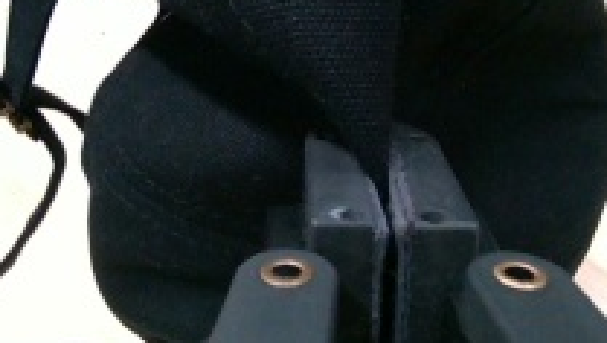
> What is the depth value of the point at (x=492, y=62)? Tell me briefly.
The z-distance from the camera to the point at (x=492, y=62) is 11.8 cm.
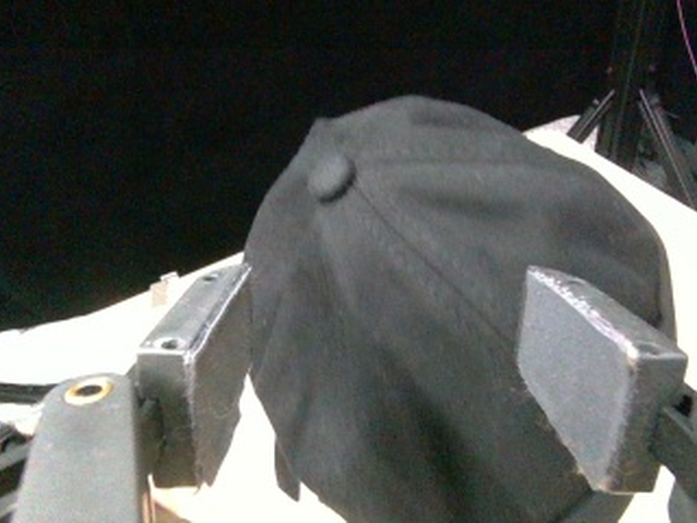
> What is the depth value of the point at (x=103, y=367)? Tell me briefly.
The z-distance from the camera to the point at (x=103, y=367) is 46.9 cm.
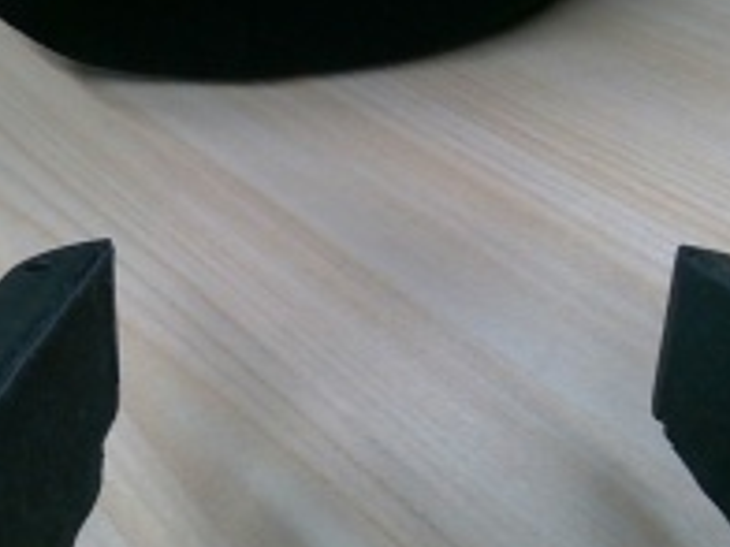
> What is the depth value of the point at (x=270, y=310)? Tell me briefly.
The z-distance from the camera to the point at (x=270, y=310) is 13.9 cm.
